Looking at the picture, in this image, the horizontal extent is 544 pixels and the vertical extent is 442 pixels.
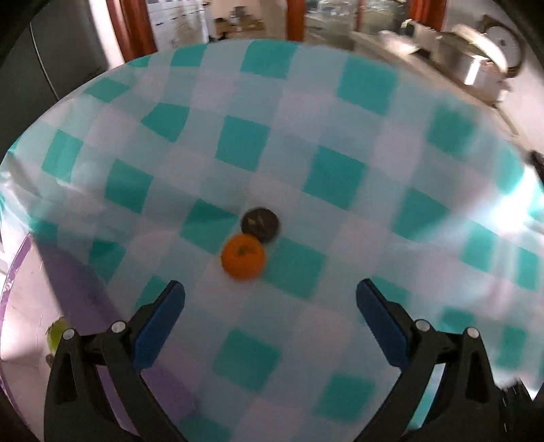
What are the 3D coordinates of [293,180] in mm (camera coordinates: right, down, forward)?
(23, -47, 217)

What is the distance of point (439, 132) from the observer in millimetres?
152

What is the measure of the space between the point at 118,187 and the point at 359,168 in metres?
0.263

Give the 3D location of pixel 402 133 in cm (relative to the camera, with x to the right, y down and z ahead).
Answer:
(13.2, -9.2, 16.7)

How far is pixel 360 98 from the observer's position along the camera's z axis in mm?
166

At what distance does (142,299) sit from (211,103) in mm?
236

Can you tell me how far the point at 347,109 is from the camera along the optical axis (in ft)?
0.572

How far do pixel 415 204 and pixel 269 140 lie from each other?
0.565 ft

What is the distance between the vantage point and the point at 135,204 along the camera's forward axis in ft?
0.674

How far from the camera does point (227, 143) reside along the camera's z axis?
221 millimetres

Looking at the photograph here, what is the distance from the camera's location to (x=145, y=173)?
0.637 feet

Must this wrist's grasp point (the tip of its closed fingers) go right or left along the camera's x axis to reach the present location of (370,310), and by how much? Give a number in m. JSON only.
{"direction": "right", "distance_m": 0.048}

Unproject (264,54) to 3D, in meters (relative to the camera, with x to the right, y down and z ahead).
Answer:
(-0.007, -0.182, 0.170)

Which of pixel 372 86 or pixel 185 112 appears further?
pixel 185 112

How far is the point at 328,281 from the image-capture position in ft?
0.662

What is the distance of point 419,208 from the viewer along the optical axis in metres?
0.186

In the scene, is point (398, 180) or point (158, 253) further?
point (158, 253)

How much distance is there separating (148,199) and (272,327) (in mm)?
190

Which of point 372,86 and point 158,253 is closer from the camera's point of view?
point 372,86

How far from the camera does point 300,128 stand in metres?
0.195

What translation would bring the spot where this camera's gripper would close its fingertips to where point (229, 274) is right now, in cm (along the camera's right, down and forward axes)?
(-3.8, 1.2, 5.7)

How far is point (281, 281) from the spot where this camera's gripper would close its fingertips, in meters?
0.076

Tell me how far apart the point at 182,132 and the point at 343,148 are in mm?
188

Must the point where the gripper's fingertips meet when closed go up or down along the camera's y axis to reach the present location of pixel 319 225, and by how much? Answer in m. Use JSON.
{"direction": "up", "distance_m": 0.034}

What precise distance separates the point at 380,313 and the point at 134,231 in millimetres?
258
